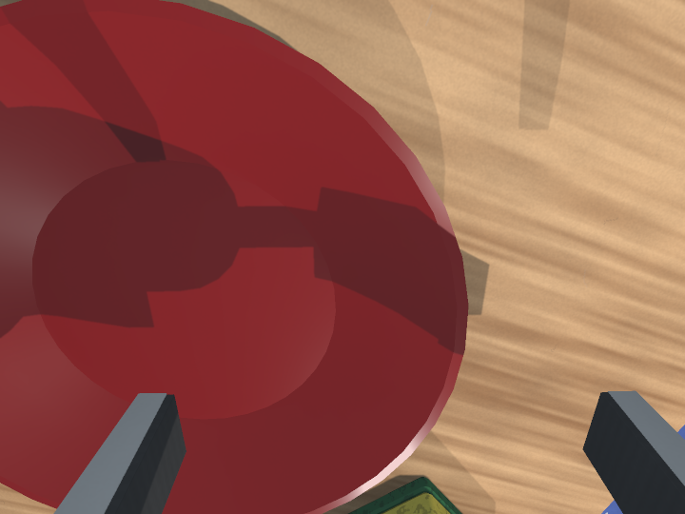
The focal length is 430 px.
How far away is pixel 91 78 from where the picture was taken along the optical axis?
0.308ft

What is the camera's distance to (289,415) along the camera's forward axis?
0.147 meters

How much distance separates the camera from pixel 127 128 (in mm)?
105

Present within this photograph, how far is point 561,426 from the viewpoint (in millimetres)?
161

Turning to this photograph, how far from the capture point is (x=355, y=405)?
0.139 m

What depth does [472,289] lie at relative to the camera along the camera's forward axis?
0.135m

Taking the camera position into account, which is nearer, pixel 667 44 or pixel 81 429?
pixel 667 44

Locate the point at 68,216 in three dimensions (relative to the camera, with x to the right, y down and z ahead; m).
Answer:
(-0.076, -0.011, 0.119)

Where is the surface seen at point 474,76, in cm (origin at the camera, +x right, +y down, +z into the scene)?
(3.4, -4.6, 10.9)

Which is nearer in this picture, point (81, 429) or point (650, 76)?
point (650, 76)

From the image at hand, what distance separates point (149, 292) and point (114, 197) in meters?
0.030

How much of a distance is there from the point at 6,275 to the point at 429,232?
120mm

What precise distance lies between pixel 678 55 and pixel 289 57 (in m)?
0.099

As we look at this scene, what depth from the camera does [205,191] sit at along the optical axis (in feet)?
0.382

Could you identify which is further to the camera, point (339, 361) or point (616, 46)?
point (339, 361)

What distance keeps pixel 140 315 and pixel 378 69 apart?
0.100 meters

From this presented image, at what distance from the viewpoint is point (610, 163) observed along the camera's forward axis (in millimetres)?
119
